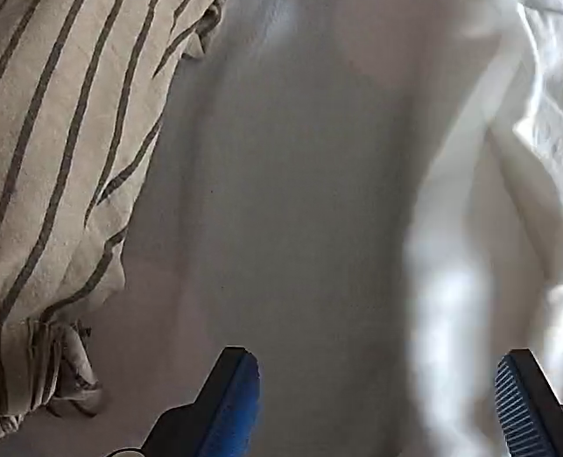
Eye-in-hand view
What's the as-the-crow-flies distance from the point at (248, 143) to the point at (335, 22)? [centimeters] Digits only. 7.6
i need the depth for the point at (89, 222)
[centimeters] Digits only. 13.0
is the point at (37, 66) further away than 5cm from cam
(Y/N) Y
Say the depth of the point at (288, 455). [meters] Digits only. 0.171
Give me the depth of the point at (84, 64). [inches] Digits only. 5.1
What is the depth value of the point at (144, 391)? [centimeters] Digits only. 16.9
